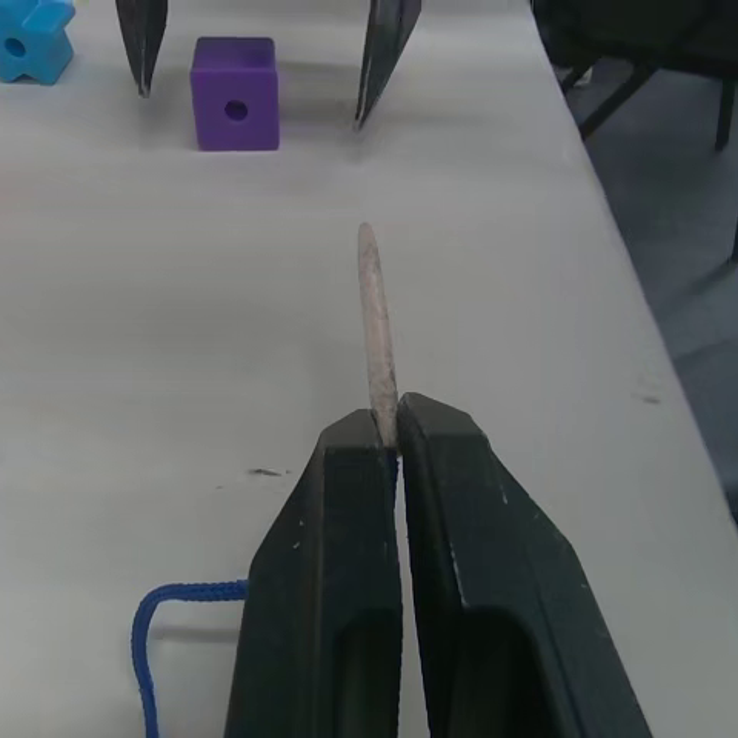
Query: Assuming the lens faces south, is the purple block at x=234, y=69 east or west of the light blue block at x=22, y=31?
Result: West.
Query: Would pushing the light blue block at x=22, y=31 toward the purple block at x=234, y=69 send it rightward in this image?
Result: Yes.
